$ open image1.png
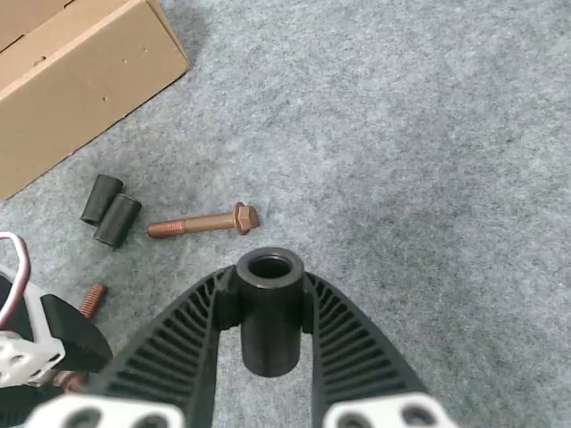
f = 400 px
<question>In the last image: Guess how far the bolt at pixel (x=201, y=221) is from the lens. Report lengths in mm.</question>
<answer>255mm</answer>
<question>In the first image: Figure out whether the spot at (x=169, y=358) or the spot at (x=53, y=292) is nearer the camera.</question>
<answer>The spot at (x=169, y=358)</answer>
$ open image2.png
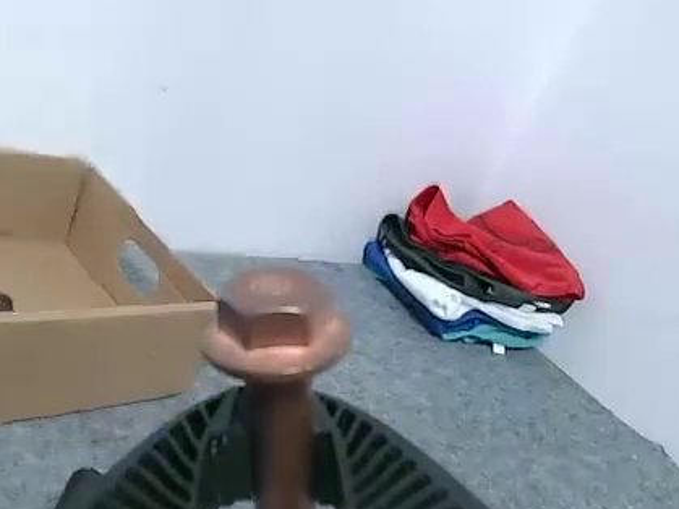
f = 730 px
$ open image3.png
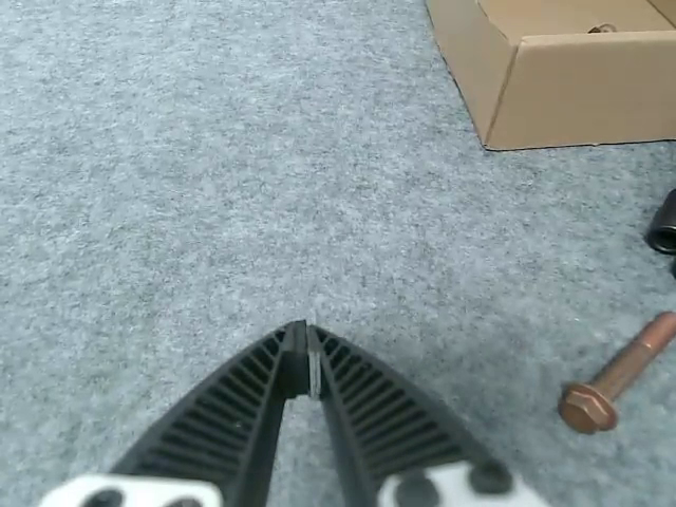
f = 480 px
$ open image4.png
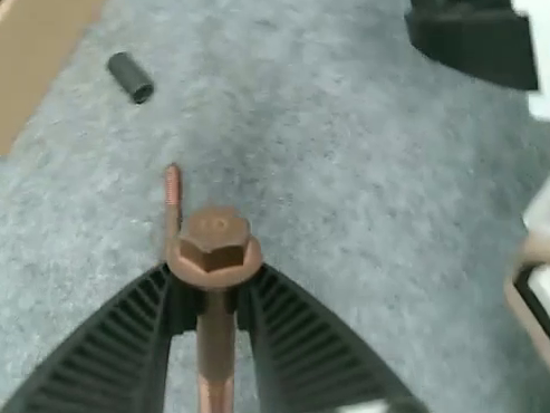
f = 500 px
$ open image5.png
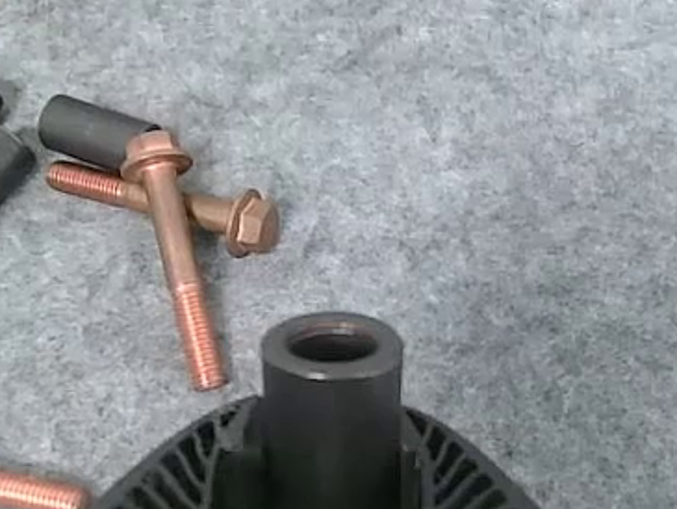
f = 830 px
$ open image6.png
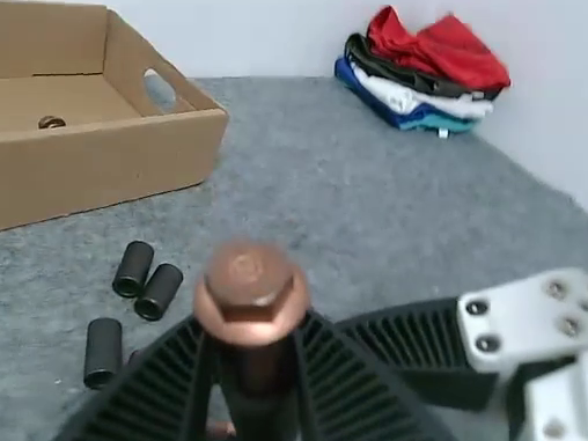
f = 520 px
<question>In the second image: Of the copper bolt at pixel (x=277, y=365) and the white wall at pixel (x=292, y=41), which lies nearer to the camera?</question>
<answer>The copper bolt</answer>
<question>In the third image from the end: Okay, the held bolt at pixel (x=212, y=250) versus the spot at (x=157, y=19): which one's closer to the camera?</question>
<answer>The held bolt at pixel (x=212, y=250)</answer>
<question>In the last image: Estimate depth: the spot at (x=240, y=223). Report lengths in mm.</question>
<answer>407mm</answer>
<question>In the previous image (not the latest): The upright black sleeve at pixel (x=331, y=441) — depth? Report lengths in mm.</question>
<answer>116mm</answer>
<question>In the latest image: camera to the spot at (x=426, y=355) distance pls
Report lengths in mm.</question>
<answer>141mm</answer>
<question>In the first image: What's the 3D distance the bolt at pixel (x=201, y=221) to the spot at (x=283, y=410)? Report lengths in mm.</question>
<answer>120mm</answer>
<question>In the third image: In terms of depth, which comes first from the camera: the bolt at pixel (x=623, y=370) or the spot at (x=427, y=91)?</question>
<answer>The bolt at pixel (x=623, y=370)</answer>
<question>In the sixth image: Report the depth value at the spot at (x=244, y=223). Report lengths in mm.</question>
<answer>409mm</answer>
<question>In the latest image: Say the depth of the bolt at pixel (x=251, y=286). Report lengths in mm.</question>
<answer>96mm</answer>
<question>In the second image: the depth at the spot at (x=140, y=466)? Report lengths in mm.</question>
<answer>102mm</answer>
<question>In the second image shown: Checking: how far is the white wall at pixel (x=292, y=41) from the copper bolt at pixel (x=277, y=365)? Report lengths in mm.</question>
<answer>527mm</answer>
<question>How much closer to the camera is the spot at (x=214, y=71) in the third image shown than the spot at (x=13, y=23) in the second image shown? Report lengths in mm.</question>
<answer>131mm</answer>
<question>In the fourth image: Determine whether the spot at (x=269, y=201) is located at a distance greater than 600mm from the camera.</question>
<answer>No</answer>
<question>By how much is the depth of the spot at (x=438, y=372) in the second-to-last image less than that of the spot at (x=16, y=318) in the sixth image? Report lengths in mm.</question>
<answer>49mm</answer>
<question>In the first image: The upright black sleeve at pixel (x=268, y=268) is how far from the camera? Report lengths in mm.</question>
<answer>131mm</answer>
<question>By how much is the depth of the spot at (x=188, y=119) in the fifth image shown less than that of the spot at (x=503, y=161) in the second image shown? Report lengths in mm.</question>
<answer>550mm</answer>
